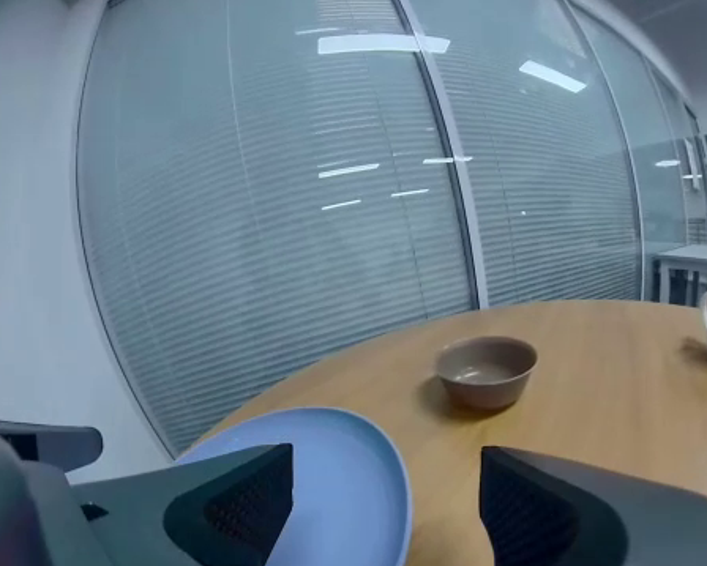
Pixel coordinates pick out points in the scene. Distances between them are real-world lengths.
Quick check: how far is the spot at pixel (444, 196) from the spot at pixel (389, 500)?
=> about 0.678 m
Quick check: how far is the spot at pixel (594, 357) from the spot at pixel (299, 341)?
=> about 0.607 m
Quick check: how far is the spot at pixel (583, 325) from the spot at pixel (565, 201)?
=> about 0.625 m
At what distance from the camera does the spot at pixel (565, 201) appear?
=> about 0.652 m
